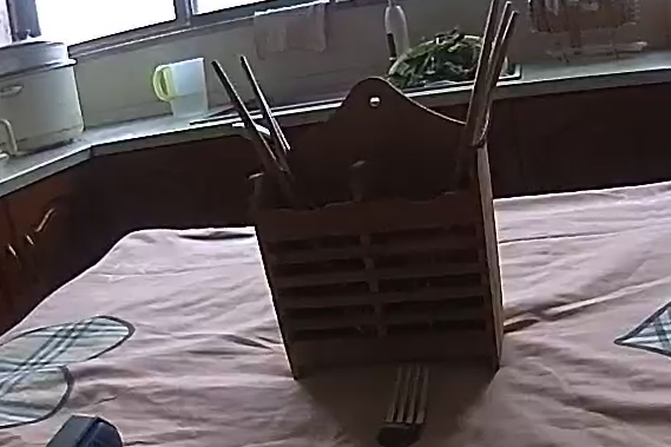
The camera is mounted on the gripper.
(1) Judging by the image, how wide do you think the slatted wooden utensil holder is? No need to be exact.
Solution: 150mm
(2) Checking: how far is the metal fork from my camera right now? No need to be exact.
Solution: 398mm
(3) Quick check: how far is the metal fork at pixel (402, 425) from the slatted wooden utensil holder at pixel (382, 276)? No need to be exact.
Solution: 96mm
